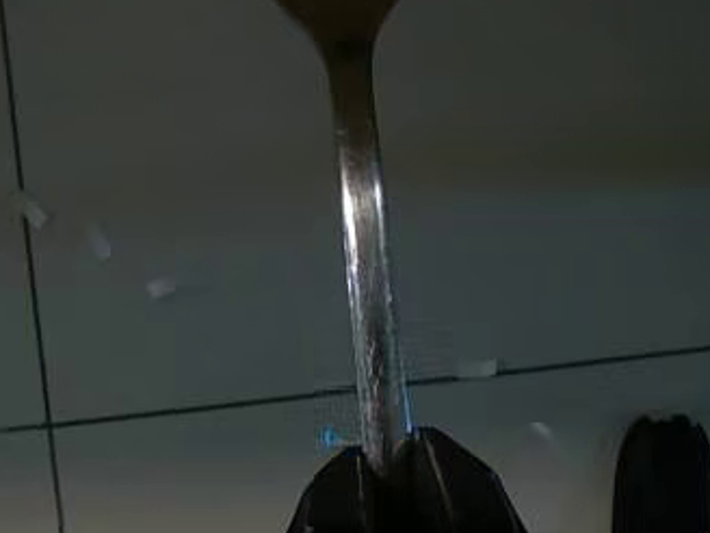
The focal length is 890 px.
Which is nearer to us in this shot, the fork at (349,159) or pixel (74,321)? The fork at (349,159)
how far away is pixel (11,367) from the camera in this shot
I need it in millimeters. Around 587 mm
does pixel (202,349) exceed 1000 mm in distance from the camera No
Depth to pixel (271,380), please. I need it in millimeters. Around 605 mm
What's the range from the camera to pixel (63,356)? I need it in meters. Around 0.592 m
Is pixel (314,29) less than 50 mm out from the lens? No
